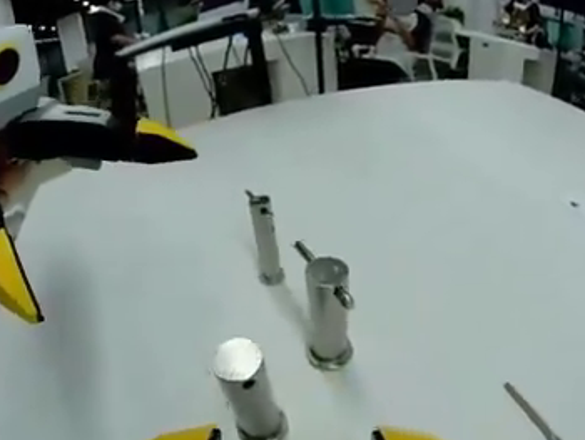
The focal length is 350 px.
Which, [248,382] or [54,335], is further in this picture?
[54,335]

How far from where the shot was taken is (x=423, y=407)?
0.506 feet

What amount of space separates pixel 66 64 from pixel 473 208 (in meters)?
5.63

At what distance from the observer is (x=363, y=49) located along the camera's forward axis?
224.9cm

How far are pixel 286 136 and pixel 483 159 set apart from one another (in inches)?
10.14

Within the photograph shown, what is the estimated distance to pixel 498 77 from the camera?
264.4 centimetres

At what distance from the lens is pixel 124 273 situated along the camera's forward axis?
0.869 ft

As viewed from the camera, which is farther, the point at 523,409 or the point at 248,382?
the point at 523,409

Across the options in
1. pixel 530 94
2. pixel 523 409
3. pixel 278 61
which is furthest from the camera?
pixel 278 61

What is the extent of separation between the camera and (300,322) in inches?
8.28

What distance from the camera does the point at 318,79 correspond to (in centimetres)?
181.9

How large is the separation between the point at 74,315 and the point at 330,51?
6.780ft

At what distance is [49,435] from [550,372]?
306 mm

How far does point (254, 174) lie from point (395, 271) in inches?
7.91

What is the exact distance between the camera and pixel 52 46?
3815 millimetres

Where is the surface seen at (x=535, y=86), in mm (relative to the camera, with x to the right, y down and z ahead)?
(2436, -1459, 2785)

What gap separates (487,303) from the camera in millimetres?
207

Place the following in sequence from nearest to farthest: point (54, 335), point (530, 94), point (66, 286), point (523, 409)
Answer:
point (523, 409), point (54, 335), point (66, 286), point (530, 94)

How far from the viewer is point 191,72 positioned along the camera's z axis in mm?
1743

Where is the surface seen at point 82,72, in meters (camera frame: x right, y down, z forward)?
(-2.680, -2.054, 3.784)

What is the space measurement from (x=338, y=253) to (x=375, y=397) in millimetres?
119

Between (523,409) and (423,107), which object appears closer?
(523,409)

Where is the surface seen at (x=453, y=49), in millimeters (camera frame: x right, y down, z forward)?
(1566, -1727, 2939)
